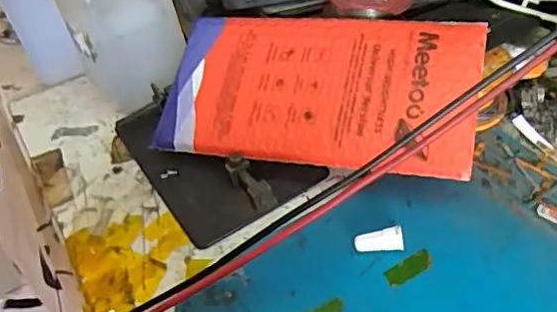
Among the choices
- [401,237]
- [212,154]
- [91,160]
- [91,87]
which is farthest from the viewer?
[91,87]

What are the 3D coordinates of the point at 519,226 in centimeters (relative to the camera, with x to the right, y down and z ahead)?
(11.6, 3.4, 26.2)

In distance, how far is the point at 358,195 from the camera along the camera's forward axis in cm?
28.0

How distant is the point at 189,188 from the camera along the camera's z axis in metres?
0.317

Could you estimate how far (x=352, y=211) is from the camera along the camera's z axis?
10.92 inches

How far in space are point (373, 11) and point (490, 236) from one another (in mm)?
147

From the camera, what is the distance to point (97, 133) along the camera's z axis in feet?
1.193

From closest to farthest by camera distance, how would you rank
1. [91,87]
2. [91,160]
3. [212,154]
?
[212,154] → [91,160] → [91,87]

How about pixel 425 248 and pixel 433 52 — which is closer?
pixel 425 248

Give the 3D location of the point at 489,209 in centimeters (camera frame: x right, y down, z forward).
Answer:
(10.4, 2.7, 27.0)

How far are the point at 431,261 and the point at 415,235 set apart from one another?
0.015m

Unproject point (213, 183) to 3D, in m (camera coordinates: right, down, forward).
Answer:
(-0.034, 0.015, 0.316)

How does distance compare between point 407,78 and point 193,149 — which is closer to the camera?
point 407,78

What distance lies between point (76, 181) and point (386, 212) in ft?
0.580

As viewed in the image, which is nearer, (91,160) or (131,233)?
(131,233)

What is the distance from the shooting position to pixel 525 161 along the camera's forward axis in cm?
28.8

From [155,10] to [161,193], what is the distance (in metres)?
0.105

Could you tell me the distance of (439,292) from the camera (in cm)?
24.4

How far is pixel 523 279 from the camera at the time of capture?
0.790ft

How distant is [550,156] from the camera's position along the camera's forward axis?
0.947 feet

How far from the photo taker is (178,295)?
0.247 meters

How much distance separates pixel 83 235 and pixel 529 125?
0.244m

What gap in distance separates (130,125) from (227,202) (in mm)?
90
